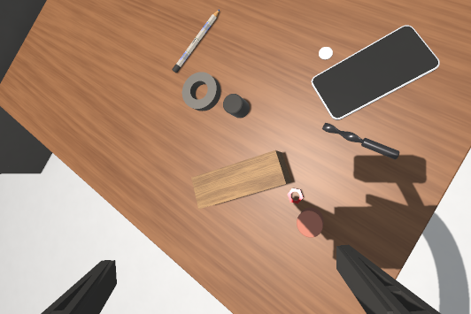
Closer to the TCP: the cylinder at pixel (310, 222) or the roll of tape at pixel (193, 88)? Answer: cylinder
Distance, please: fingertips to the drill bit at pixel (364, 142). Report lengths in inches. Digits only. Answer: 12.0
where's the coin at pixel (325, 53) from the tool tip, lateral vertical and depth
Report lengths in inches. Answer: 6.0 to the right, 5.4 up, 11.9 forward
